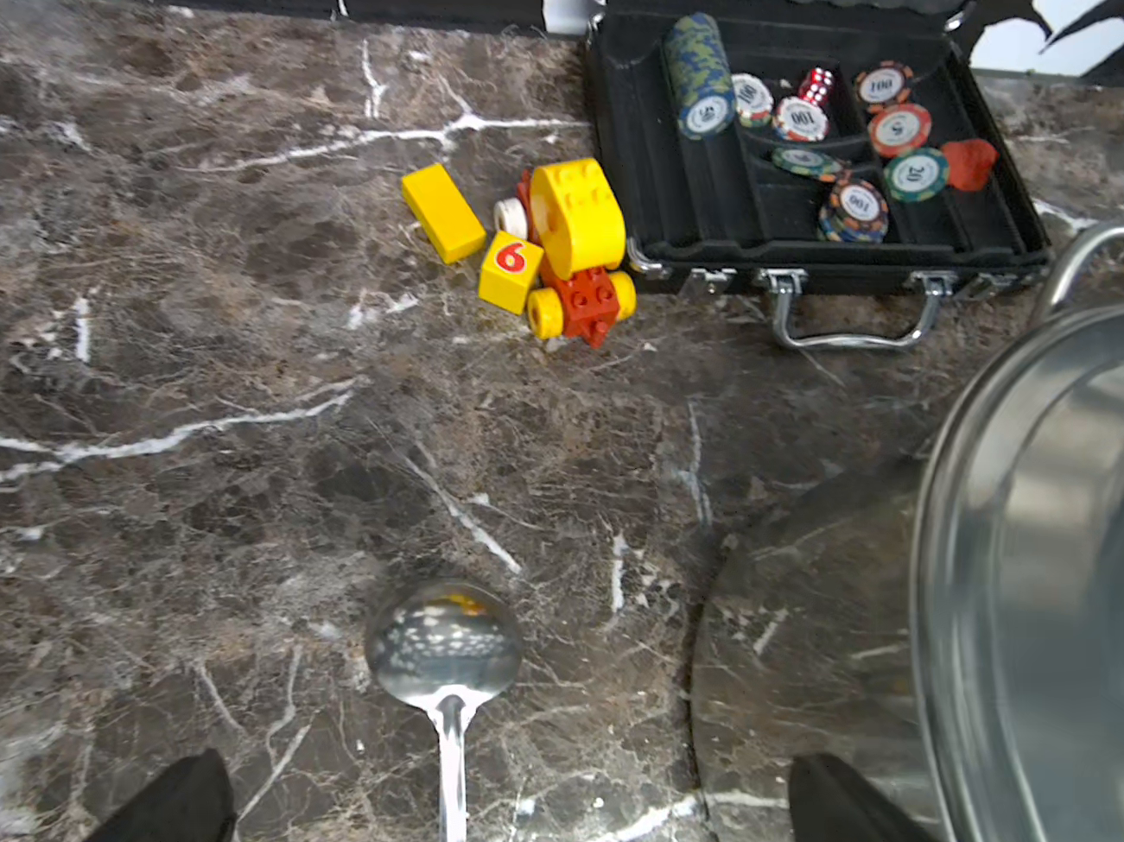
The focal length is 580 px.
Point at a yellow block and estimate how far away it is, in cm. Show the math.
Location: (447, 219)
Endpoints: (417, 172), (470, 254)
Span in pixels = √((470 - 417)² + (254 - 172)²) = 98 px
True span ≈ 6.3 cm
Distance from the camera = focal length × true span / span in pixels = 580 × 6.3 / 98 = 37.3 cm
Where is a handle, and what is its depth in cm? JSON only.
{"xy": [454, 712], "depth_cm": 24.2}
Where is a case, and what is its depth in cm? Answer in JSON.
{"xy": [719, 216], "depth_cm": 39.6}
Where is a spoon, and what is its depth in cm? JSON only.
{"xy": [442, 644], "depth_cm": 25.5}
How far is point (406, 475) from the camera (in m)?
0.317
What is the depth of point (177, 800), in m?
0.080
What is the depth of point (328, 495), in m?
0.309
